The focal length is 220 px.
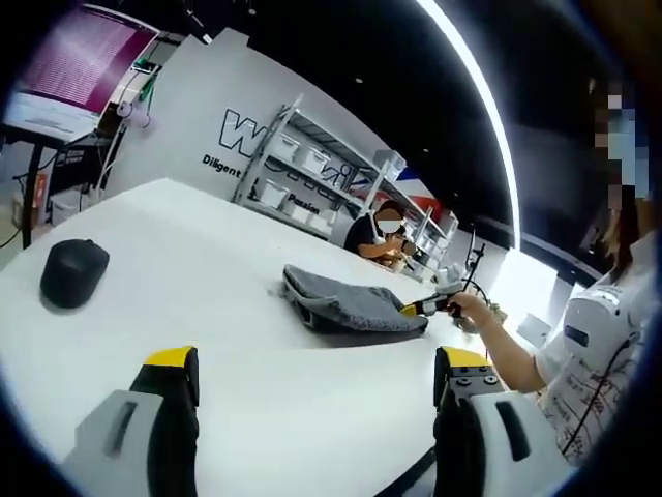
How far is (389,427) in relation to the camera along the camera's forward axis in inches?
6.12

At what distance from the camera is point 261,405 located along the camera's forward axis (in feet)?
0.438

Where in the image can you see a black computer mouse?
(73,272)

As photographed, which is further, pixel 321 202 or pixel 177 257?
pixel 321 202

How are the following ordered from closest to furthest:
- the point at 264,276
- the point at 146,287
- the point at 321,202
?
the point at 146,287, the point at 264,276, the point at 321,202

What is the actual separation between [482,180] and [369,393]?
4590 millimetres

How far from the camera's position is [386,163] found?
3.120 metres

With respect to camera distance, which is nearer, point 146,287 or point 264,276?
point 146,287

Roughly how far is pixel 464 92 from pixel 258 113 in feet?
8.720

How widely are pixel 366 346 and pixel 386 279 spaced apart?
844 mm

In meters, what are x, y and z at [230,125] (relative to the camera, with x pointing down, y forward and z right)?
(-1.509, 2.151, -1.147)

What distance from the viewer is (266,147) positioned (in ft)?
7.879

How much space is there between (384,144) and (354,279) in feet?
12.413

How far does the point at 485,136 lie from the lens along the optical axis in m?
2.215

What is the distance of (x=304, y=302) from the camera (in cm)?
30.5

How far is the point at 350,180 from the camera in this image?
3465 millimetres

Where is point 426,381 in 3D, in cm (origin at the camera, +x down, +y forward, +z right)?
(20.4, 26.8, 15.9)

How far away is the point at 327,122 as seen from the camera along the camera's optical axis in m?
2.885
